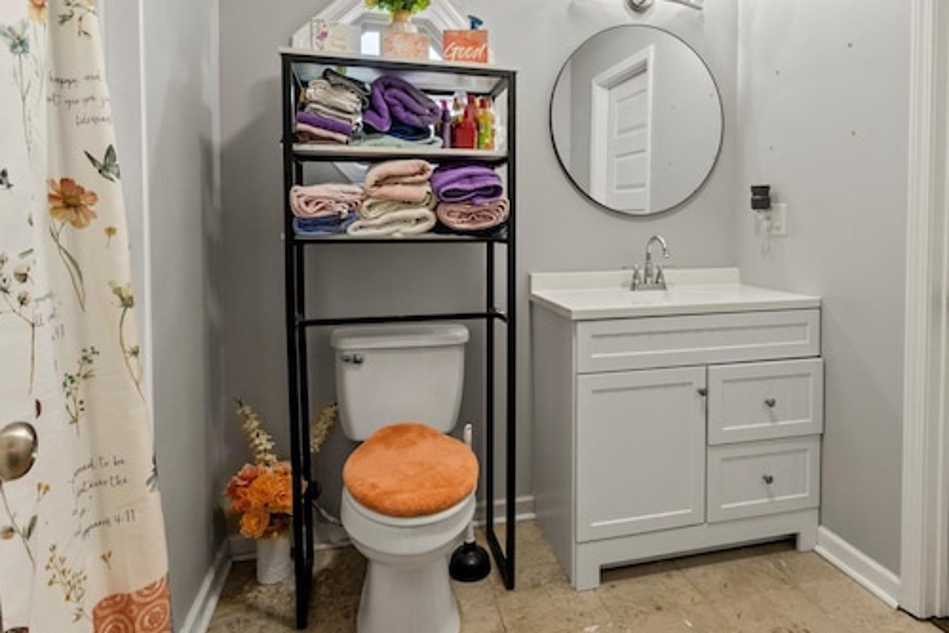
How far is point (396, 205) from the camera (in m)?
1.69
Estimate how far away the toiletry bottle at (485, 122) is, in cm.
181.5
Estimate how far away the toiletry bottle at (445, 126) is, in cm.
180.2
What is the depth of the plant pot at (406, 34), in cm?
173.6
